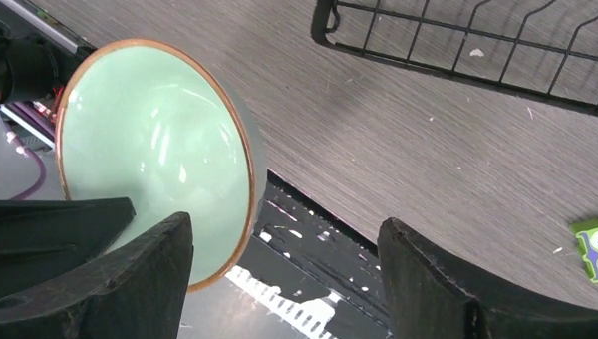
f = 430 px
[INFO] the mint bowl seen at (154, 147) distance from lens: 9 inches
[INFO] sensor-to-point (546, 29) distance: 13 inches
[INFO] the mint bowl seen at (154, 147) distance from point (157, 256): 5 inches
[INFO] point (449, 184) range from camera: 15 inches
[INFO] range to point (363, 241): 17 inches
